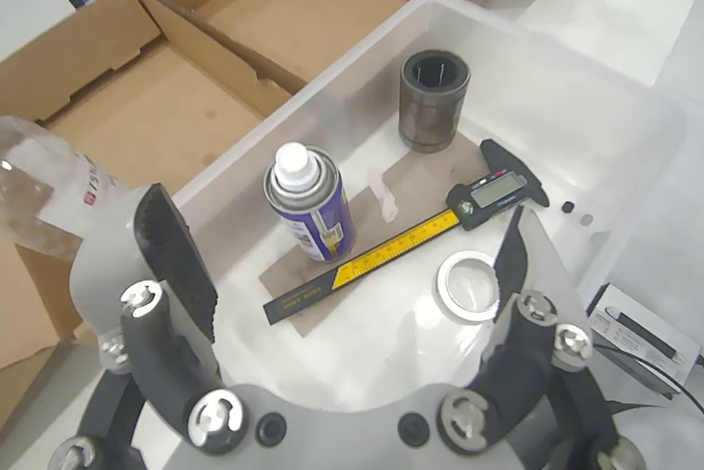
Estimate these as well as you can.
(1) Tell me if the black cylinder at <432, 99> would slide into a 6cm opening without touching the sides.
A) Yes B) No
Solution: A)
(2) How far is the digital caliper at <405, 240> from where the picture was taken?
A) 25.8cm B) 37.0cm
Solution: A)
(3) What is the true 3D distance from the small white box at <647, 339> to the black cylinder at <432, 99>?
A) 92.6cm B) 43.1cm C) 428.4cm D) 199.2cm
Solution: A)
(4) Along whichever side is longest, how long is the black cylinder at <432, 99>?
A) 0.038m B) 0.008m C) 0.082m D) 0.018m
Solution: C)
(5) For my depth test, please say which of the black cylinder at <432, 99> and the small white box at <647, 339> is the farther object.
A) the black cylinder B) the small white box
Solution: B)
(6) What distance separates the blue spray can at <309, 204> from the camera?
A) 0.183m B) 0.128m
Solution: A)
